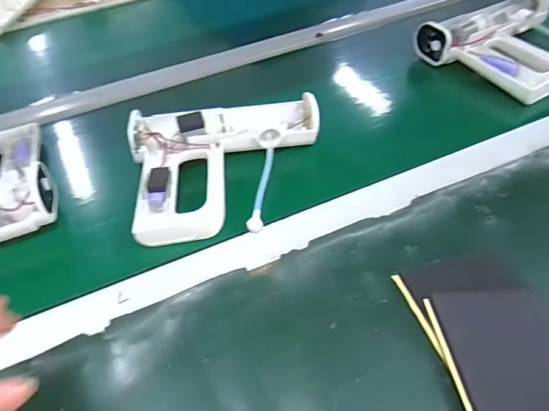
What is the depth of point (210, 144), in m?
0.45
